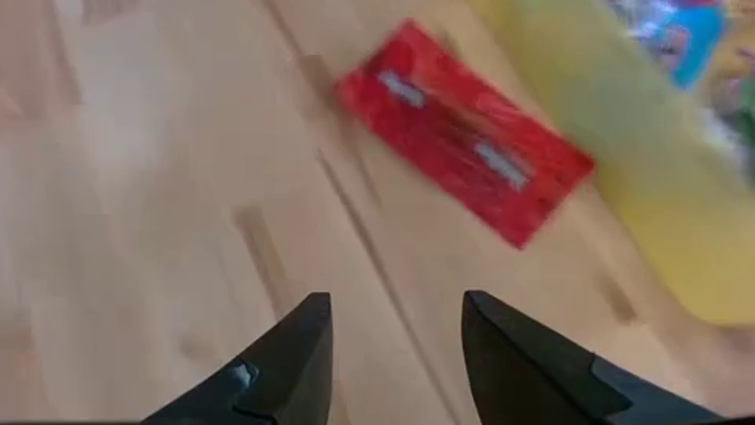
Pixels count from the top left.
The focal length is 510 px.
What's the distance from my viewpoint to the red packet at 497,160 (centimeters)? 22.0 cm.
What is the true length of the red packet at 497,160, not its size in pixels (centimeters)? 10.9 cm.
